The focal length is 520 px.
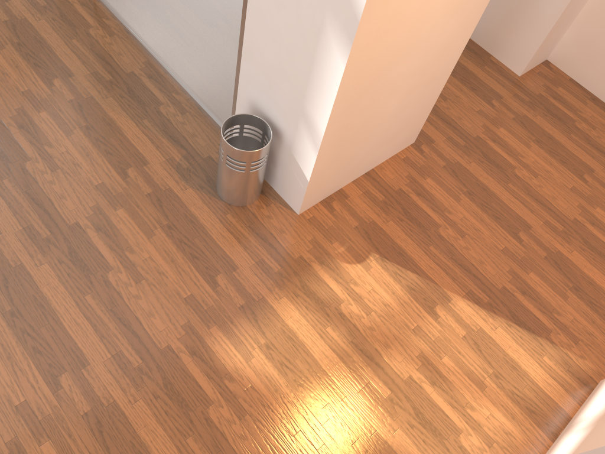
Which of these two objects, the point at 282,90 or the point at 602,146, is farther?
the point at 602,146

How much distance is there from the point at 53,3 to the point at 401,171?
8.24 feet

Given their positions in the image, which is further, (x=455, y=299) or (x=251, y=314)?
(x=455, y=299)

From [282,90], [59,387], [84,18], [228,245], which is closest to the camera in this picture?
[59,387]

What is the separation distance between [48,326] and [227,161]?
109 centimetres

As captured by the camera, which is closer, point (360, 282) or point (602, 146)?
point (360, 282)

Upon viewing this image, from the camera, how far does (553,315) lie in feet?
9.26

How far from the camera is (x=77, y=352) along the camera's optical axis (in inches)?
88.9

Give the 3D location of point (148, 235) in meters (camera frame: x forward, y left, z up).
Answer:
(2.63, 0.78, -0.04)

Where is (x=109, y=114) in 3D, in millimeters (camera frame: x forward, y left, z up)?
(3011, 1109, 647)

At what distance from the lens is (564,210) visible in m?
3.27

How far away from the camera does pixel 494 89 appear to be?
381 cm

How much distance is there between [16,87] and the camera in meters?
2.99

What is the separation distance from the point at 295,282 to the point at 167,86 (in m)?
1.51

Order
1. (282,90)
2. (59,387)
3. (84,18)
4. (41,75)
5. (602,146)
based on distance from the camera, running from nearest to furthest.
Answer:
(59,387), (282,90), (41,75), (84,18), (602,146)

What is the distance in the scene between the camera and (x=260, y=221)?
2800mm

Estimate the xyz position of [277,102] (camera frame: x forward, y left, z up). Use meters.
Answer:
(2.50, 0.12, 0.59)

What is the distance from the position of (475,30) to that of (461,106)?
2.72 feet

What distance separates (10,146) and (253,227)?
1354 mm

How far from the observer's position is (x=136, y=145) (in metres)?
2.93

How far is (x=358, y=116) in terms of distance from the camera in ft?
8.05

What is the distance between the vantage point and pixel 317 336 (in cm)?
251

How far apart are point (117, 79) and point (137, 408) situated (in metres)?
1.97
